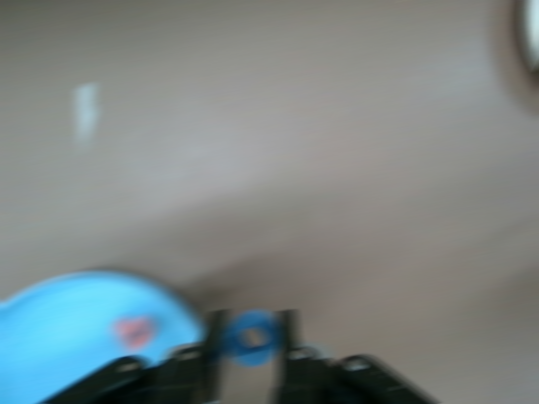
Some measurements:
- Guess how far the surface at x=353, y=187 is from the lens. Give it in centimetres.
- Estimated at 32.2 cm.
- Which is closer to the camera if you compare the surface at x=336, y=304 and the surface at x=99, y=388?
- the surface at x=99, y=388
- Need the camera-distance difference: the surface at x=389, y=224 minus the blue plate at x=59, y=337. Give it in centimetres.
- It's 5.6 cm deeper.
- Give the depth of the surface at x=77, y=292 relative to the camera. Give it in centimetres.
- Close to 27.1 cm.
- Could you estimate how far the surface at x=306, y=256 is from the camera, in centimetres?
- The surface at x=306, y=256 sits about 31.7 cm away.
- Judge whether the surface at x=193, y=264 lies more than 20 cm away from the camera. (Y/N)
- Y
